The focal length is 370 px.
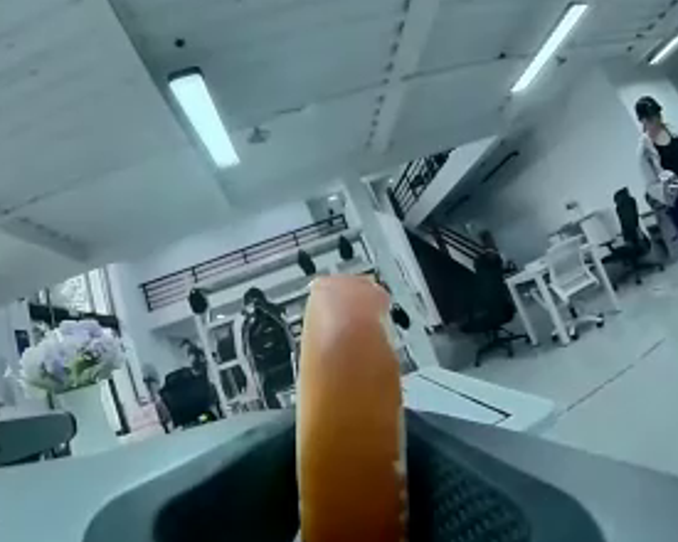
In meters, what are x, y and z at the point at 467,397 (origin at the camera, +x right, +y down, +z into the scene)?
(0.226, 0.230, 0.636)

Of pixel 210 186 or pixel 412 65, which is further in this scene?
pixel 210 186

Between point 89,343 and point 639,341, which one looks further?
point 639,341

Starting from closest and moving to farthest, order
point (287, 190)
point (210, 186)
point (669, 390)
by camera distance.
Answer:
point (669, 390) → point (210, 186) → point (287, 190)

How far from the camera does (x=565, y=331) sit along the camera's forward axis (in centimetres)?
319.6

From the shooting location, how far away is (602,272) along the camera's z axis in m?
3.243

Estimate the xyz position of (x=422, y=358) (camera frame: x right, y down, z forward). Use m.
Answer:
(0.940, 0.999, 4.137)

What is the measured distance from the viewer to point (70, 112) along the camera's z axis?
83.90 inches

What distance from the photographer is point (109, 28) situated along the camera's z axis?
1491 millimetres

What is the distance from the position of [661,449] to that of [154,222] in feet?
16.063

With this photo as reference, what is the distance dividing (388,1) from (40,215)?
3755 mm

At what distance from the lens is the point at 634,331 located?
2.566 m

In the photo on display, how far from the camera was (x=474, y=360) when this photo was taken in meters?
4.118

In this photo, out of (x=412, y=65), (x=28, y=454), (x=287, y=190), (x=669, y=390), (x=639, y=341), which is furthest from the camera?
(x=287, y=190)

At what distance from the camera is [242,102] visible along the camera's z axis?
9.353 ft

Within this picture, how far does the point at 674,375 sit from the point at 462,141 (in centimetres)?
379.7

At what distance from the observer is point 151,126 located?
263.8 cm

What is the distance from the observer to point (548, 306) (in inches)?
125.59

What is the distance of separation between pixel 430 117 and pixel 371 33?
187.9 centimetres

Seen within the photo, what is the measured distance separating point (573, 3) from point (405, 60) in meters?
1.478

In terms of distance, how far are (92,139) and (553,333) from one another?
4.642 metres

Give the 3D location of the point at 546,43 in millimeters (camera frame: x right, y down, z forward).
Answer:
(1808, -1944, 2607)

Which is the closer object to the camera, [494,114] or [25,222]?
[25,222]
